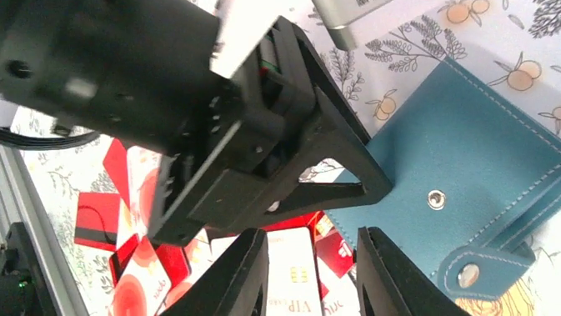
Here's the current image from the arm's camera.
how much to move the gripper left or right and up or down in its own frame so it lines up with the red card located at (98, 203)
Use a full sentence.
In the gripper's frame, pointing the fingers straight at the red card located at (98, 203) calls for a shift of 222 mm to the left and 161 mm down.
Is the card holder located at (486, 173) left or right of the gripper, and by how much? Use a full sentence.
Laterally, the card holder located at (486, 173) lies away from the gripper tips by 71 mm to the right.
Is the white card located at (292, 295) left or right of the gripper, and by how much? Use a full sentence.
Laterally, the white card located at (292, 295) lies away from the gripper tips by 15 mm to the left.
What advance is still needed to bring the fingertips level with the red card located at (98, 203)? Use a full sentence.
The red card located at (98, 203) lies ahead of the gripper tips, along the gripper axis, by 211 mm.
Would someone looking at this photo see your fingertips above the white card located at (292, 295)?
Yes.
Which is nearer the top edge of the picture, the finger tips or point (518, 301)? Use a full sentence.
The finger tips are closer to the top edge than point (518, 301).
